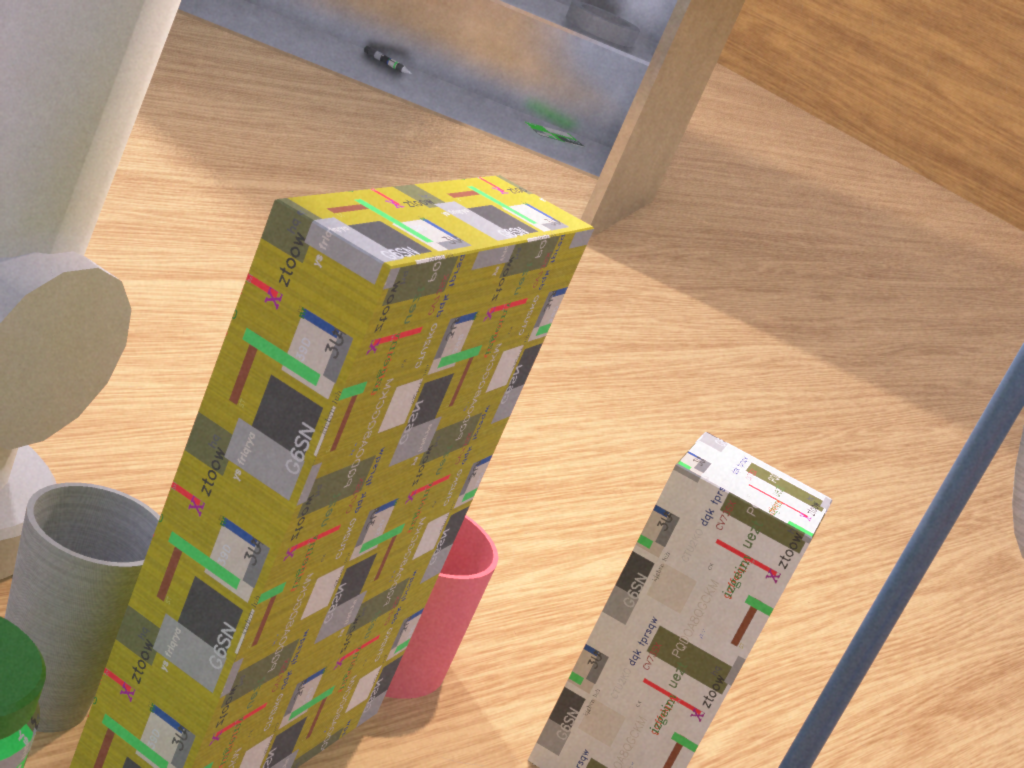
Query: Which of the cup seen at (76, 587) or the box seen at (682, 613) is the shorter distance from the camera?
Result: cup
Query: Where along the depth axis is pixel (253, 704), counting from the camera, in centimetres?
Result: 66.8
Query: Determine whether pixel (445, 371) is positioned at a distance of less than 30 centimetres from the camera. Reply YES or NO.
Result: NO
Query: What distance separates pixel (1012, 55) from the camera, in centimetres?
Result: 333.8
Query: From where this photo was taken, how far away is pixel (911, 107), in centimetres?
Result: 349.3
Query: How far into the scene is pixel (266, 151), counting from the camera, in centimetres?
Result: 166.4
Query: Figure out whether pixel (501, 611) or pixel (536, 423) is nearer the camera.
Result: pixel (501, 611)
